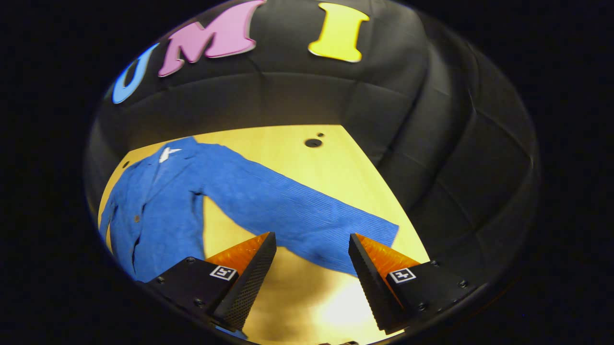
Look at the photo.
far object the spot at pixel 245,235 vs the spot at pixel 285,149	spot at pixel 285,149
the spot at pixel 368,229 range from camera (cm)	23
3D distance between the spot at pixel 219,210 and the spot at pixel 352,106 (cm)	55
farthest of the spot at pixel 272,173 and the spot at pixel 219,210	spot at pixel 272,173
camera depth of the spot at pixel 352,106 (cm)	50
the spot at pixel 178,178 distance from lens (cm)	27
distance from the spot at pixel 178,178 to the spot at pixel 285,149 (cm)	30
